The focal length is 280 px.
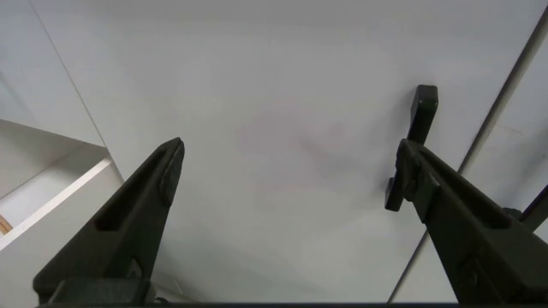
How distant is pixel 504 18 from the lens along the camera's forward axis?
0.147m

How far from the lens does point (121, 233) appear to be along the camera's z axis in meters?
0.073

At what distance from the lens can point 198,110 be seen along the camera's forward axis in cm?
27.5

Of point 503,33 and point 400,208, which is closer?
point 503,33

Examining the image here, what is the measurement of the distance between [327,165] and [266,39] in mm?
120

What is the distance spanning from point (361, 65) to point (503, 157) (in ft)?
0.381

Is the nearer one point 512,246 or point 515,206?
point 512,246

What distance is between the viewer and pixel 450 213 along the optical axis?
0.285ft

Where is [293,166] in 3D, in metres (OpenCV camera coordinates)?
(0.021, 0.012, 0.271)

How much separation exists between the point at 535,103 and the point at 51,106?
0.497 metres

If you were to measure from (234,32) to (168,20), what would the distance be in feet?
0.196

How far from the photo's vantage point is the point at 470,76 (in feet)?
0.556

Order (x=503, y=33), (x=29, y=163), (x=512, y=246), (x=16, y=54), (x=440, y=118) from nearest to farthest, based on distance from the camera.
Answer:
(x=512, y=246) < (x=503, y=33) < (x=440, y=118) < (x=16, y=54) < (x=29, y=163)

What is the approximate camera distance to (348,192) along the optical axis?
0.264 m

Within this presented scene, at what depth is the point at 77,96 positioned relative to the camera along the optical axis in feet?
1.100

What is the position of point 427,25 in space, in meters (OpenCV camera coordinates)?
(0.092, -0.076, 0.162)

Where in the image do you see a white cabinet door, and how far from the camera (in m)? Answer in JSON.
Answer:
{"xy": [300, 128], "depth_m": 0.241}

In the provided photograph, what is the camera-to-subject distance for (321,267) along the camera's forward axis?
35.9cm
